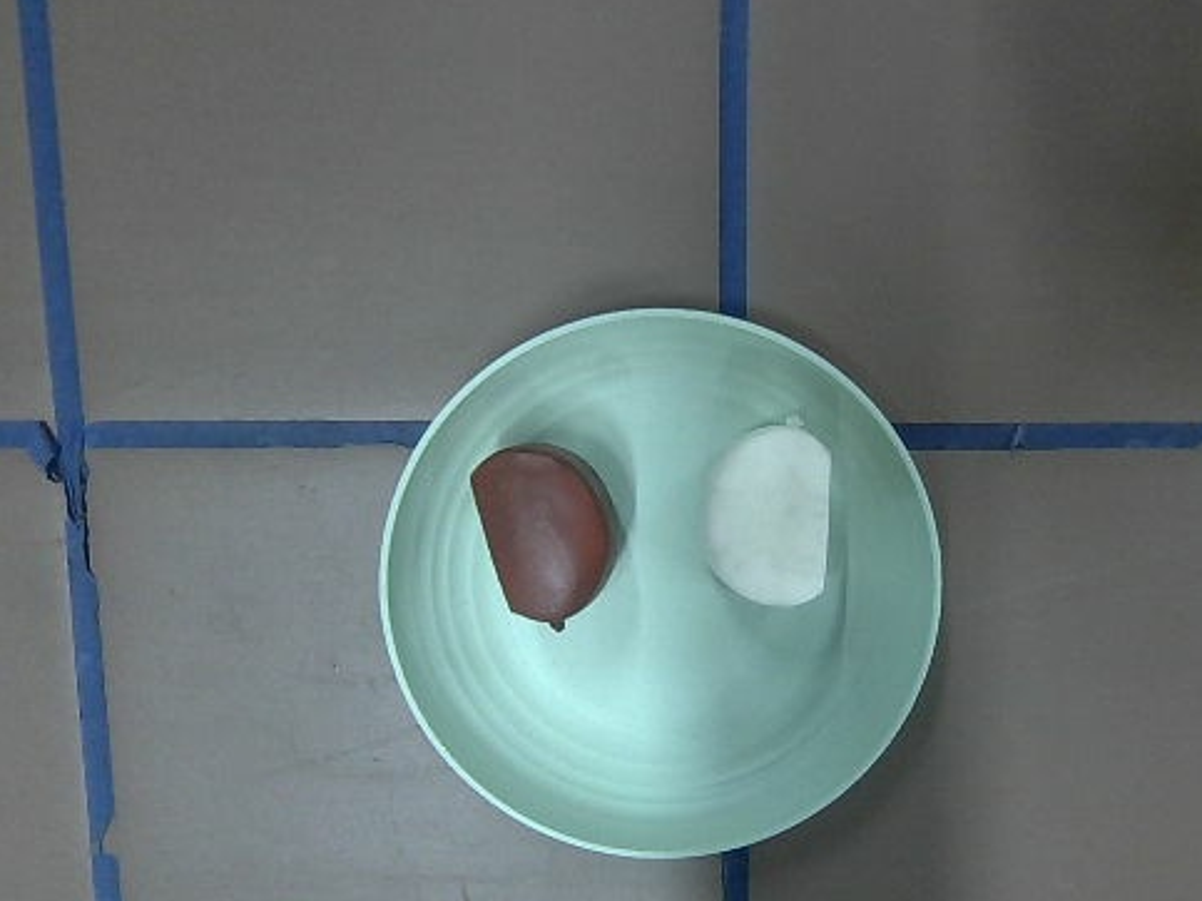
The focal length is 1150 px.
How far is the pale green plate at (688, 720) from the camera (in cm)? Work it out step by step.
Physical size ~ 19.9 cm
Edges: (382, 582), (939, 582)
Size in the image = 939 - 382 = 557 px
Depth = focal length * physical size / size in the image = 1150 * 19.9 / 557 = 41.1 cm
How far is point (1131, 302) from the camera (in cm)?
43.3
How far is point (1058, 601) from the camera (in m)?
0.449
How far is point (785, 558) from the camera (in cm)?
40.4
